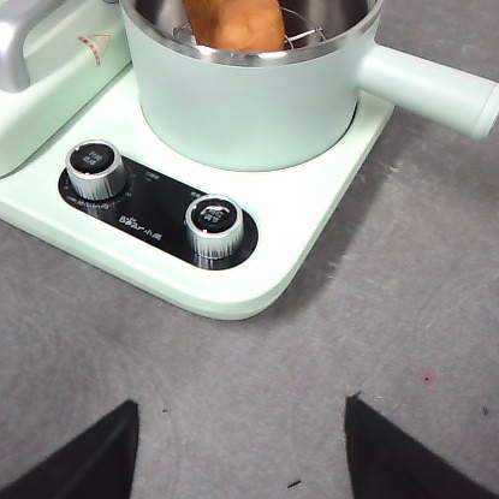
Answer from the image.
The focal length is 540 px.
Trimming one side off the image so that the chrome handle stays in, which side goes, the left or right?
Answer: right
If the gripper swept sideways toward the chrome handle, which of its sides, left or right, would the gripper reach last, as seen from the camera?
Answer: left
